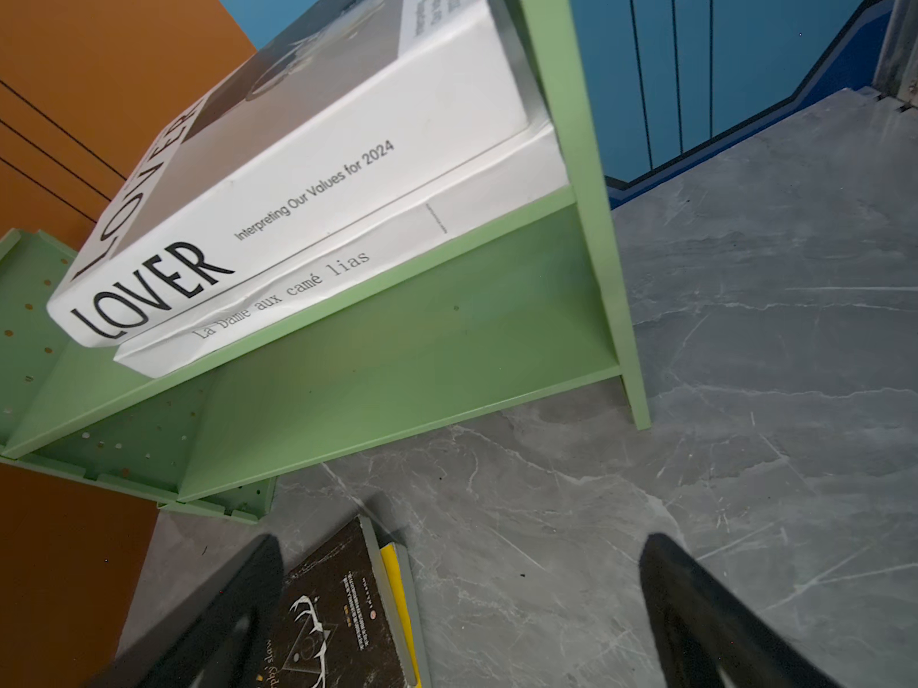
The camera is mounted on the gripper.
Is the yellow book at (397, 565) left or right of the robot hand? Left.
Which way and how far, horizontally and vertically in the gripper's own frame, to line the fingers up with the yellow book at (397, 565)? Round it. Left: 2 in, then down: 11 in.
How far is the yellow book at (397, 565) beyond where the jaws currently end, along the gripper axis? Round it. 7 in.
